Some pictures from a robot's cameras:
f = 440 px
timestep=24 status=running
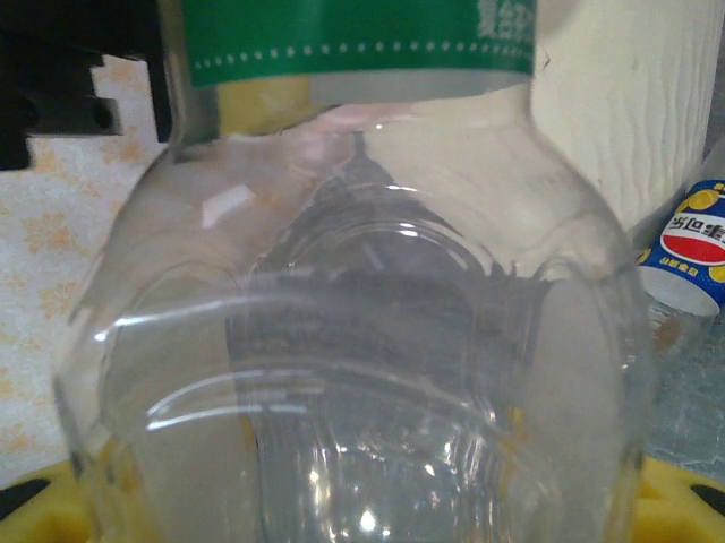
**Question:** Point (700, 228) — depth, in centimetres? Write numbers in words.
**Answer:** Twenty-nine centimetres

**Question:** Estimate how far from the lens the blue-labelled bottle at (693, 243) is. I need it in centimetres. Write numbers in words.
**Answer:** Twenty-nine centimetres

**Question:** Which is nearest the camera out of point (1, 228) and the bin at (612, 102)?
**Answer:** The bin at (612, 102)

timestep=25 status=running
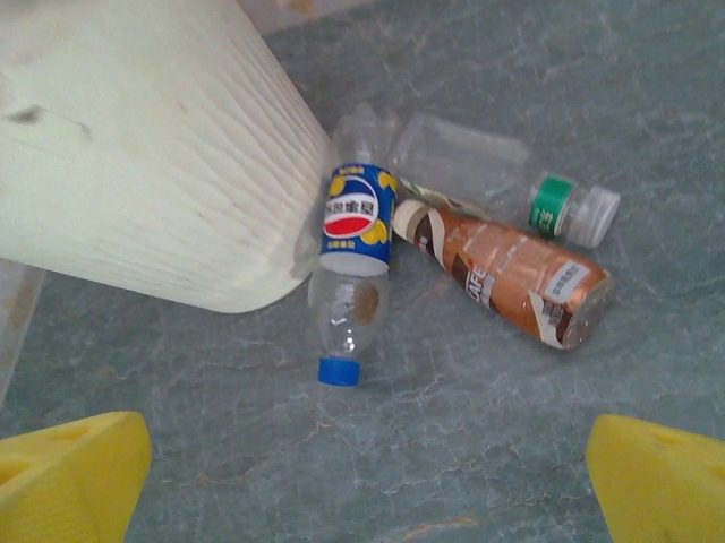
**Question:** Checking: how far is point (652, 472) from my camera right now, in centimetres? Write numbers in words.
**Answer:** Seven centimetres

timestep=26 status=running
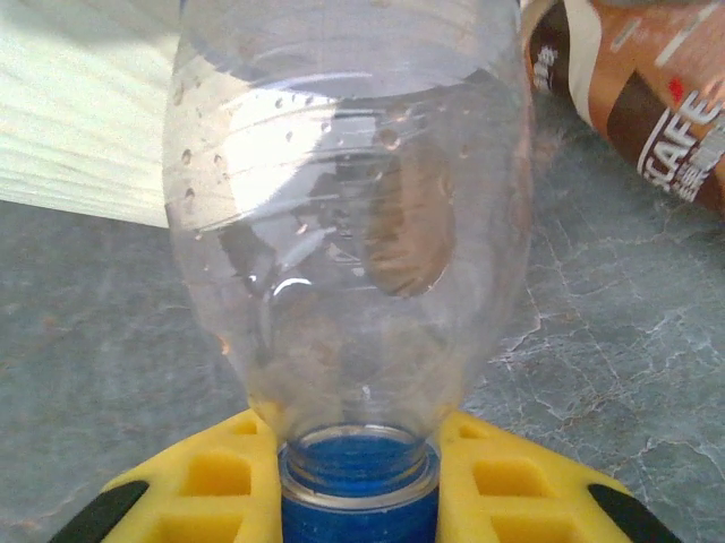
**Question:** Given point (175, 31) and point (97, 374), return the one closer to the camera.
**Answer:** Point (175, 31)

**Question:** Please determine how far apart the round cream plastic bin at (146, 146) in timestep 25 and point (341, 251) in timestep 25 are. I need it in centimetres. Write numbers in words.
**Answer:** Fifteen centimetres

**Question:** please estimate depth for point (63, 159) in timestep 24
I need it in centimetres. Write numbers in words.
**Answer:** Fifty-two centimetres

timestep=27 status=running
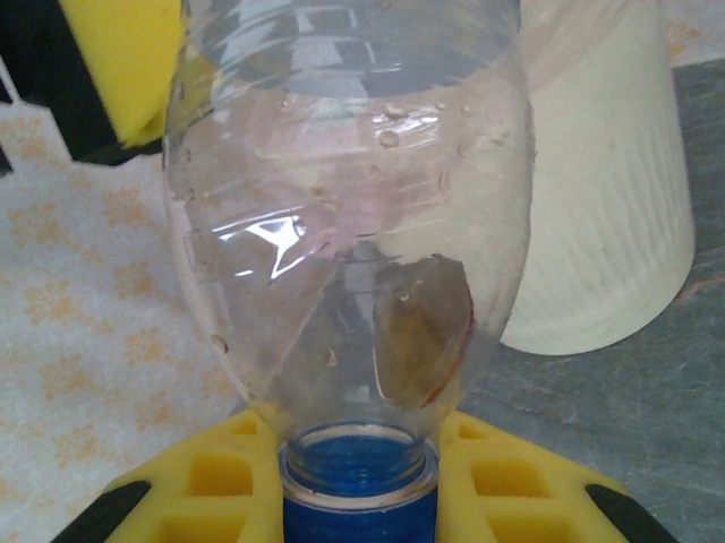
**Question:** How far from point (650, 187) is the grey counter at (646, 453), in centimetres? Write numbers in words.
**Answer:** Nineteen centimetres

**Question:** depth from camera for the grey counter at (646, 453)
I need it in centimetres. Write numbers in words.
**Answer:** Thirty-two centimetres

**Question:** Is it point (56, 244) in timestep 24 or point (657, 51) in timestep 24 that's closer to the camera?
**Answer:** Point (657, 51) in timestep 24

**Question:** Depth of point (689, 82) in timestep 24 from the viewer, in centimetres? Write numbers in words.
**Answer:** Twenty-five centimetres

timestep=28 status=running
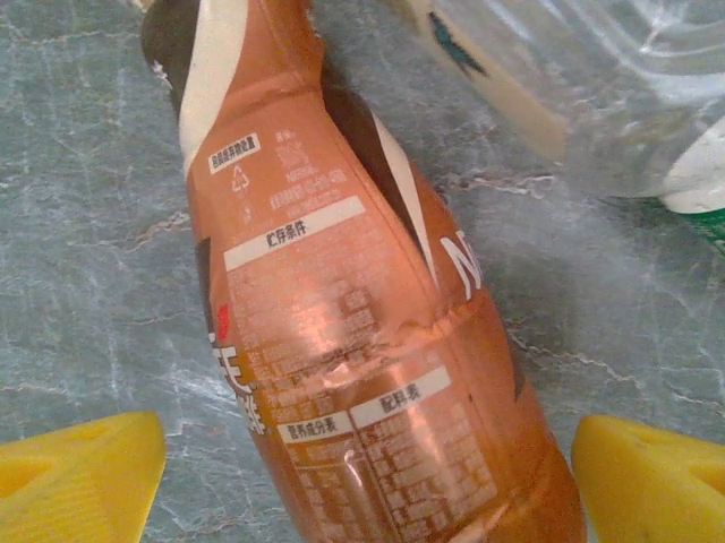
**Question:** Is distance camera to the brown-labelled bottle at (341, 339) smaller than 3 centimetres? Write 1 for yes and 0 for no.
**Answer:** 0

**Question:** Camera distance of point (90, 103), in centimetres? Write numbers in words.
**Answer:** Twelve centimetres

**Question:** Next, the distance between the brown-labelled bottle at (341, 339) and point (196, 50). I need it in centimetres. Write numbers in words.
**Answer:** Six centimetres

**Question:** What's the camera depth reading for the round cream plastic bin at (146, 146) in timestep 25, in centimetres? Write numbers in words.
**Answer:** Twenty-three centimetres

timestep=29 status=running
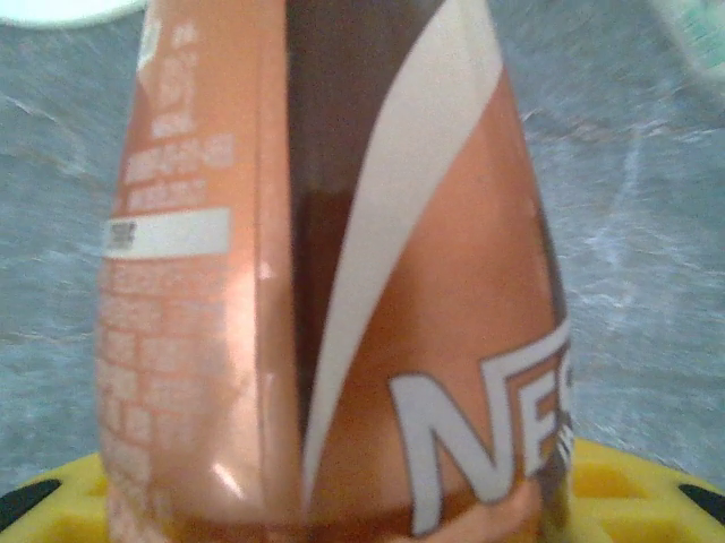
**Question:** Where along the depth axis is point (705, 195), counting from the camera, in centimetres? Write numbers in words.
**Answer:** Fifteen centimetres

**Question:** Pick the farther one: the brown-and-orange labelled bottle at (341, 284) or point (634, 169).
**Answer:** Point (634, 169)

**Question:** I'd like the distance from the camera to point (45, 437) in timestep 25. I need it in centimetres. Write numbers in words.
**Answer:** Eight centimetres

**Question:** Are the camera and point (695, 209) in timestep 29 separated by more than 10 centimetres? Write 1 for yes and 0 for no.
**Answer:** 1

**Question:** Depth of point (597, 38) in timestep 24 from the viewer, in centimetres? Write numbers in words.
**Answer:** Nineteen centimetres

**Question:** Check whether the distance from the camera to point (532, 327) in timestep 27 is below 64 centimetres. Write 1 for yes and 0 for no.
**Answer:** 1

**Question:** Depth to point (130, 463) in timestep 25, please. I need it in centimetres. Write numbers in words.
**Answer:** Nine centimetres

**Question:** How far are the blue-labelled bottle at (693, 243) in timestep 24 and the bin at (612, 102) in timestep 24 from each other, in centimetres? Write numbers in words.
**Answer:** Thirteen centimetres

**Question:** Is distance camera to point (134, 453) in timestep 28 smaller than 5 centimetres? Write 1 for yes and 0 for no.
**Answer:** 0

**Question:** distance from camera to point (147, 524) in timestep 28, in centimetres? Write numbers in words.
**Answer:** Fifteen centimetres

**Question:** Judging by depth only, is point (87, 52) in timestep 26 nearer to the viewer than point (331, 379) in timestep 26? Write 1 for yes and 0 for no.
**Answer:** 0

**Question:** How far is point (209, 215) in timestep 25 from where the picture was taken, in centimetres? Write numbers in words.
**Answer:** Twenty-nine centimetres

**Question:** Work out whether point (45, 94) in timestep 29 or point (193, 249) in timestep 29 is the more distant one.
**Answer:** Point (45, 94) in timestep 29

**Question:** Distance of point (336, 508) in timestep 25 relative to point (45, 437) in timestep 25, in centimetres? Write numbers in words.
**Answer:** Thirty centimetres

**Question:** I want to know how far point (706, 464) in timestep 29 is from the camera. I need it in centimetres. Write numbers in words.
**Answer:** Sixteen centimetres

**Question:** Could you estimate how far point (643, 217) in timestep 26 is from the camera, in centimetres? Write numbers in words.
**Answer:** Seventeen centimetres

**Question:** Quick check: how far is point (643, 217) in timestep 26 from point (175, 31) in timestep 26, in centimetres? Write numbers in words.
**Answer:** Nineteen centimetres

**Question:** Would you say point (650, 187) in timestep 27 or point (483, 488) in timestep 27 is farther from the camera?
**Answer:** Point (650, 187) in timestep 27

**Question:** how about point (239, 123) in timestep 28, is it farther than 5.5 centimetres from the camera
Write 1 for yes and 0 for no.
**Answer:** 1

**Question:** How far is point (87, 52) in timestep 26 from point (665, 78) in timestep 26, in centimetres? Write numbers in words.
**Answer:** Eighteen centimetres

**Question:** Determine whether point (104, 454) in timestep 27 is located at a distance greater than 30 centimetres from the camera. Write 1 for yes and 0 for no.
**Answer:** 1

